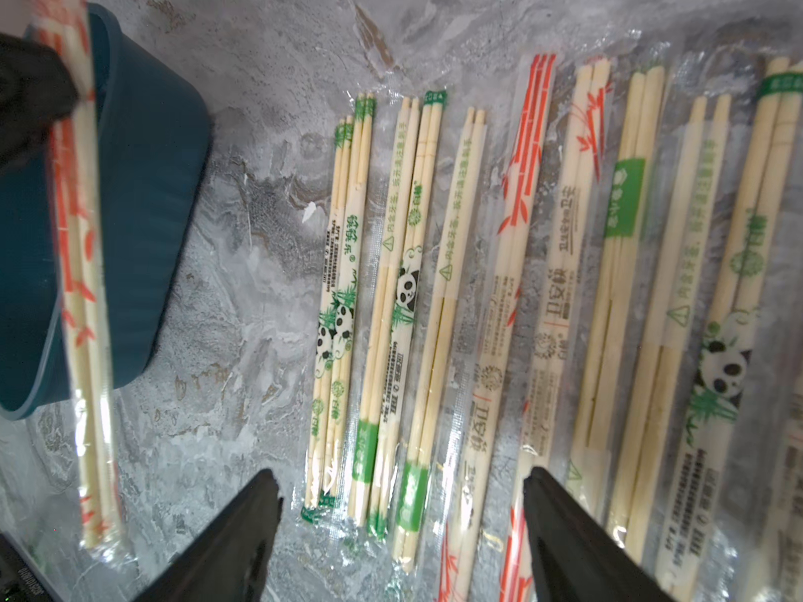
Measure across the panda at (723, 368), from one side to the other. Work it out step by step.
True size: about 1.5 cm
Edges: (716, 393), (730, 347)
Size in the image = sqrt((730 - 716)^2 + (393 - 347)^2) = 48 px
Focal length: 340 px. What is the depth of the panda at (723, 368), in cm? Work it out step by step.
Distance = focal length * true size / size in the image = 340 * 1.5 / 48 = 10.6 cm
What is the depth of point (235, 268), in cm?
22.5
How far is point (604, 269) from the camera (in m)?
0.13
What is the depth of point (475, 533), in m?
0.14
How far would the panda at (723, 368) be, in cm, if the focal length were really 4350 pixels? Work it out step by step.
Distance = focal length * true size / size in the image = 4350 * 1.5 / 48 = 135.9 cm
